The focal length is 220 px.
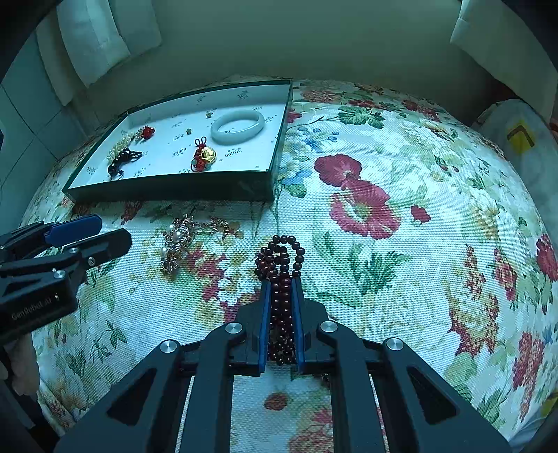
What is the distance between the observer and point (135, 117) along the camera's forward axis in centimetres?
30.4

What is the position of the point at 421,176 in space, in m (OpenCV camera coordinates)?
(0.150, -0.061, 0.187)

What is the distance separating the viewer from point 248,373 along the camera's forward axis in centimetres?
6.4

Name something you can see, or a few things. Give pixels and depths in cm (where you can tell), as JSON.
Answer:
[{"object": "dark red bead bracelet", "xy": [280, 258]}, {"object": "pale jade bangle", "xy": [237, 125]}, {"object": "floral tablecloth", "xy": [383, 244], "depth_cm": 15.2}, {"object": "dark green tray", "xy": [174, 190], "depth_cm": 17.6}]

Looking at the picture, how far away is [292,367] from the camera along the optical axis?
0.369 feet

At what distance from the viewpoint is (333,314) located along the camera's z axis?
0.129 m

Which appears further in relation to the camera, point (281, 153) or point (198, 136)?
point (198, 136)

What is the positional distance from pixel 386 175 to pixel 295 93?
264 mm

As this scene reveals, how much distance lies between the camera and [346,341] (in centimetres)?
6.7

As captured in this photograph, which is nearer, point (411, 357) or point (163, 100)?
point (411, 357)

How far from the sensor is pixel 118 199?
198mm

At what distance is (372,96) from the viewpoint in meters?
0.337

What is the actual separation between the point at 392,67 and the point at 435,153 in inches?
14.52

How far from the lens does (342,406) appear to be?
0.042 metres

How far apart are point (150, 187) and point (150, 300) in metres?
0.104

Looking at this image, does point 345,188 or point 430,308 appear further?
point 345,188

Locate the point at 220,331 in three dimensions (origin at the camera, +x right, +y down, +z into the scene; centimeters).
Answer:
(-2.3, 3.7, 7.3)

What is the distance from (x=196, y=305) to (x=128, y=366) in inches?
3.31
